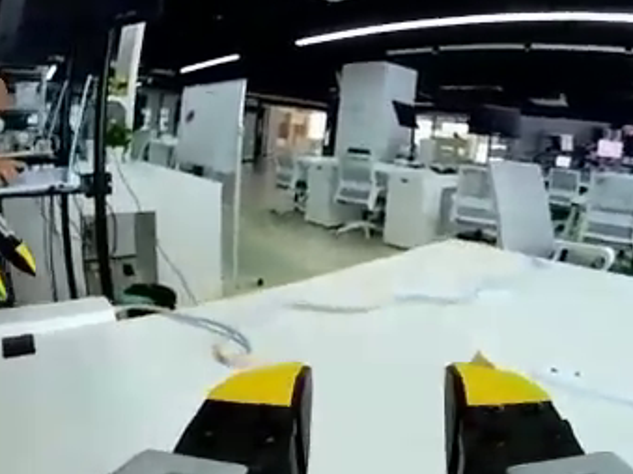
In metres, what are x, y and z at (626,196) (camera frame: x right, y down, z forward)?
(2.166, -0.223, 2.140)

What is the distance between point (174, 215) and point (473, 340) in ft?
5.663

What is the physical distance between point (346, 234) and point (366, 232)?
21.6 cm

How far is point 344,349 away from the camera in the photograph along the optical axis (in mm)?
505

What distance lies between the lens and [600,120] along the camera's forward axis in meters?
3.845

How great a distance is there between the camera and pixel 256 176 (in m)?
5.019

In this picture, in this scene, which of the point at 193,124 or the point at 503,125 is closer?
the point at 193,124

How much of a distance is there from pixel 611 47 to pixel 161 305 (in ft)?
16.451

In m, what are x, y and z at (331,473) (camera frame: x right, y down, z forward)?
(0.005, 0.202, 0.292)

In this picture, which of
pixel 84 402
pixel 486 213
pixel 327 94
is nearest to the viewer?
pixel 84 402

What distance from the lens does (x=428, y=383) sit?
1.404 feet

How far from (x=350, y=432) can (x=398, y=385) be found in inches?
4.05

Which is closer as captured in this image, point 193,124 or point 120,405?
point 120,405

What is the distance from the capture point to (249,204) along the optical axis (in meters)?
5.176

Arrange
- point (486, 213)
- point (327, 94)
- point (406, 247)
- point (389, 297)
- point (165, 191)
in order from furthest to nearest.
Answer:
point (327, 94)
point (406, 247)
point (486, 213)
point (165, 191)
point (389, 297)

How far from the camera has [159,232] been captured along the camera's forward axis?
1909 mm

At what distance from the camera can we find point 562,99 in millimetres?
4055

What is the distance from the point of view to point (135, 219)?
1.867 meters

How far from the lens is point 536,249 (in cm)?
131.8

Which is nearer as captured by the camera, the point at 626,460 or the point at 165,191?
the point at 626,460

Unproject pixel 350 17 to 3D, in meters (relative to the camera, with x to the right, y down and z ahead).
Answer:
(0.328, -2.541, 4.067)

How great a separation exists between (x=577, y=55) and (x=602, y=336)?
16.469 ft

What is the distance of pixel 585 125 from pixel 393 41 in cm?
273.3
